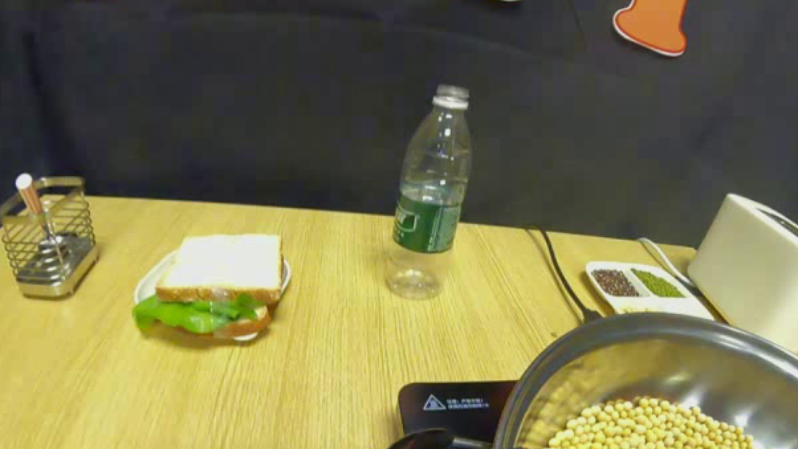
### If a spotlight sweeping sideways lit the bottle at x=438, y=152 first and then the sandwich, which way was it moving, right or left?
left

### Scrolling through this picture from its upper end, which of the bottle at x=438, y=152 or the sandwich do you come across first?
the bottle

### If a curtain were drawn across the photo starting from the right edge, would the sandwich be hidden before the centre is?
no

